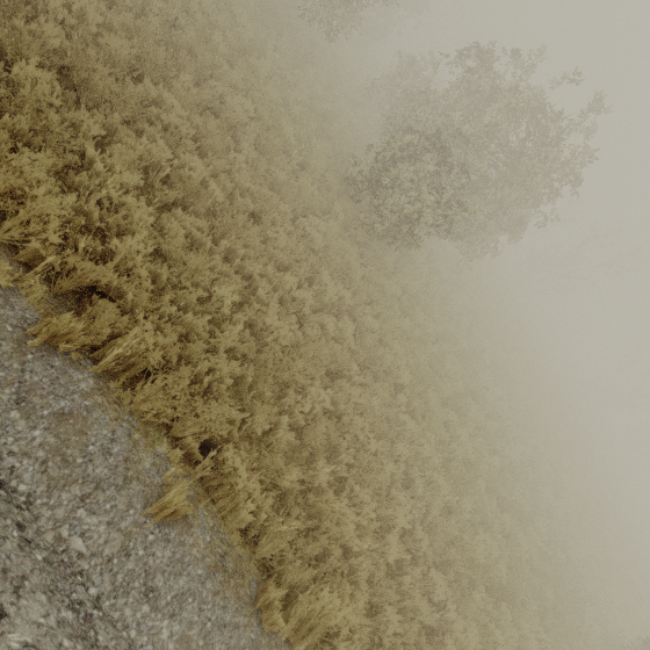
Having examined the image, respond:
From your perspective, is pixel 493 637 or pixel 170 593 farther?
pixel 493 637

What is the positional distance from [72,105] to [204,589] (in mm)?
6756

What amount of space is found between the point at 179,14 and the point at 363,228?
739 cm

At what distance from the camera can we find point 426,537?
671 cm

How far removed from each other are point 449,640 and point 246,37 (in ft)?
51.8

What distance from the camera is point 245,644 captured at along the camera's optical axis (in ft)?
12.1

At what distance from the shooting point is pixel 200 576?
366 cm

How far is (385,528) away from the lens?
21.0 ft

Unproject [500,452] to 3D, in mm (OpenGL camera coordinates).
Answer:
(5951, -4298, -12644)

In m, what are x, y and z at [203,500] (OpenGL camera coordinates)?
(-1.42, -2.06, -4.35)

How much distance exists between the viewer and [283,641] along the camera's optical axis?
13.4ft

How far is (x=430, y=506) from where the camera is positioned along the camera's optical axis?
7.87 meters

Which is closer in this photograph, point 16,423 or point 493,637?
point 16,423

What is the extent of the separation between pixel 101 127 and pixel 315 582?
738 cm

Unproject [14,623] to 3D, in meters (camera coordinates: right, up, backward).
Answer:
(-2.10, -2.02, -2.50)

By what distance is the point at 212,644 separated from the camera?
346cm

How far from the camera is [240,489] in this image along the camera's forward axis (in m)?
4.64

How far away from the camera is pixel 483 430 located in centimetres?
1191

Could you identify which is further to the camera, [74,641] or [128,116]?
[128,116]

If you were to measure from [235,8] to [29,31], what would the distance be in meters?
8.89

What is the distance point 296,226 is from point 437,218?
4227mm

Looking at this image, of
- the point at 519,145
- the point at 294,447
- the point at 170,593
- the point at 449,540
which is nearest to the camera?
the point at 170,593

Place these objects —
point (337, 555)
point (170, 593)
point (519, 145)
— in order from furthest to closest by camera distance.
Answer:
point (519, 145), point (337, 555), point (170, 593)
